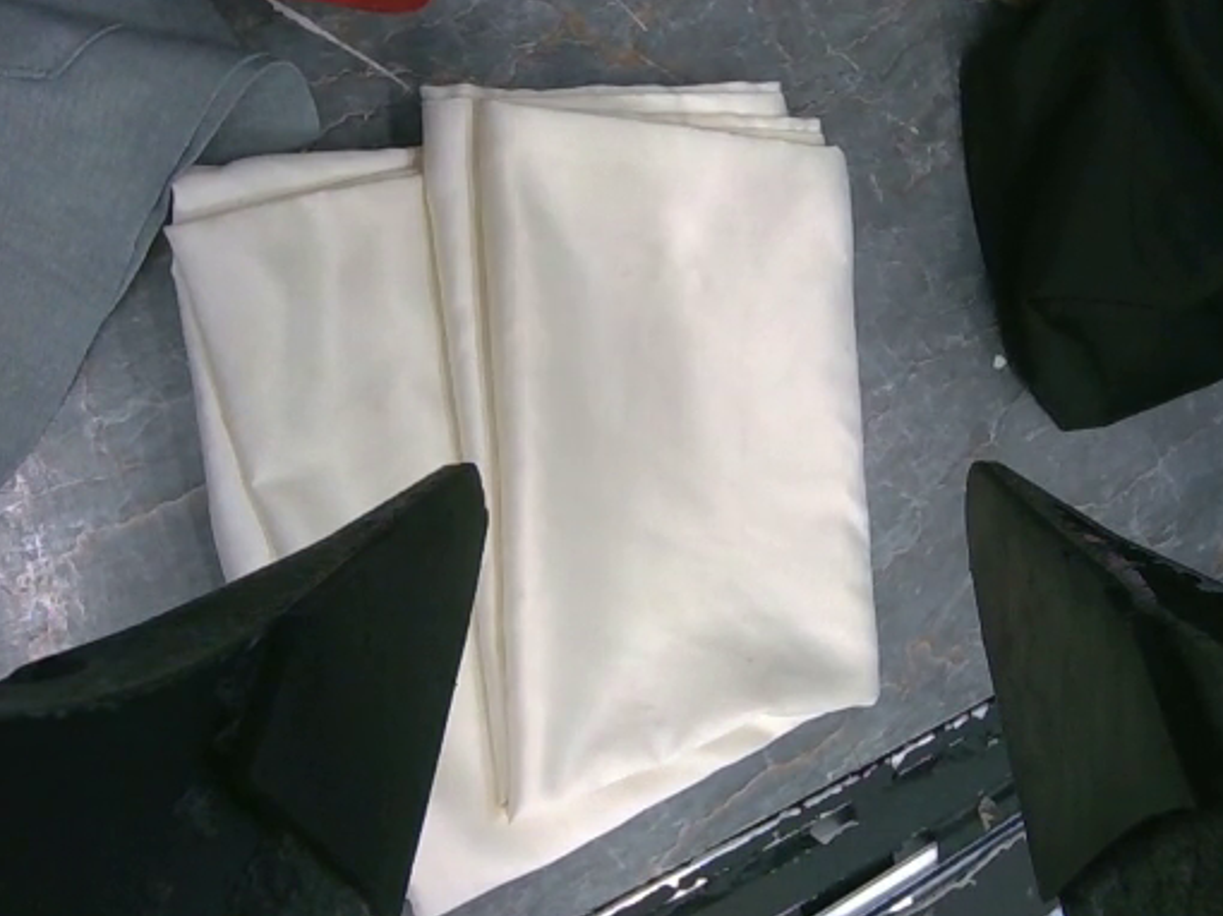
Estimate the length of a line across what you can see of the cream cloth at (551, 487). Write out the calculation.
Actual size ≈ 24.8 cm
Endpoints: (489, 90), (605, 833)
Size in the image = √((605 − 489)² + (833 − 90)²) = 752 px
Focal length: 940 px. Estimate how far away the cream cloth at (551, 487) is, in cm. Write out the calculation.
Distance from the camera = focal length × actual size / size in the image = 940 × 24.8 / 752 = 31.0 cm
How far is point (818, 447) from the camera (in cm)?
36.0
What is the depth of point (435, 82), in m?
0.301
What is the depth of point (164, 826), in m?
0.064
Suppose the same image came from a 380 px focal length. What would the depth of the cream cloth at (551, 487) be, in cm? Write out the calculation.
Distance from the camera = focal length × actual size / size in the image = 380 × 24.8 / 752 = 12.5 cm
